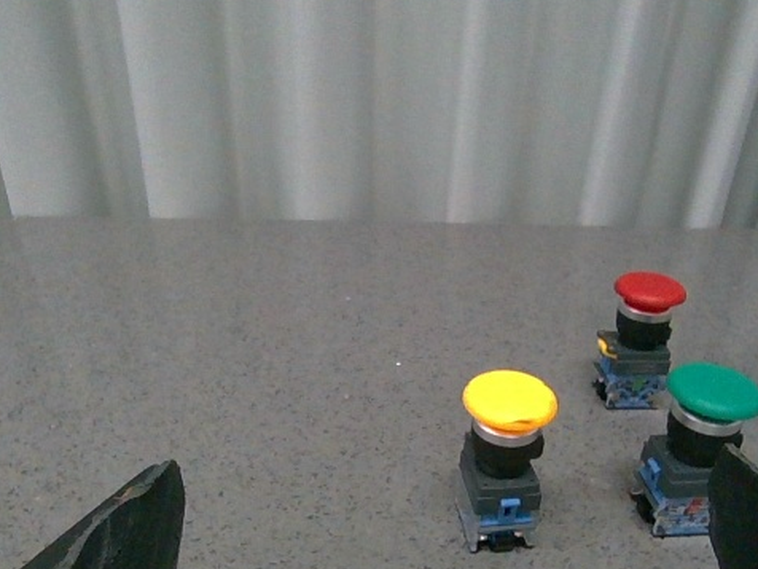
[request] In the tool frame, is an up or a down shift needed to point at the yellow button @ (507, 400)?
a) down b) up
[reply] a) down
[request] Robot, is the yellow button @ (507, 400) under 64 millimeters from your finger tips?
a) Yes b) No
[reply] b) No
